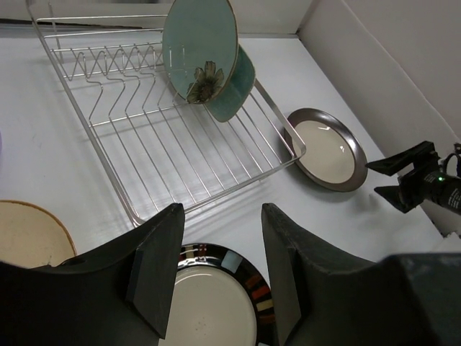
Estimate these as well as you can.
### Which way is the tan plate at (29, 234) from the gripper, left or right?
left

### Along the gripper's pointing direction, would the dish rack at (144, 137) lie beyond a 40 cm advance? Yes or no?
no

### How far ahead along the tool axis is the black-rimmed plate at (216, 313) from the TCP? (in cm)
1.8 cm

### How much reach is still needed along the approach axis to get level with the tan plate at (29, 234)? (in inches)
3.4 in

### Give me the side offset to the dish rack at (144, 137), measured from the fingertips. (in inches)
left 5.9 in

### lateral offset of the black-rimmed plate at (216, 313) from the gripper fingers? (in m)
left 0.017 m

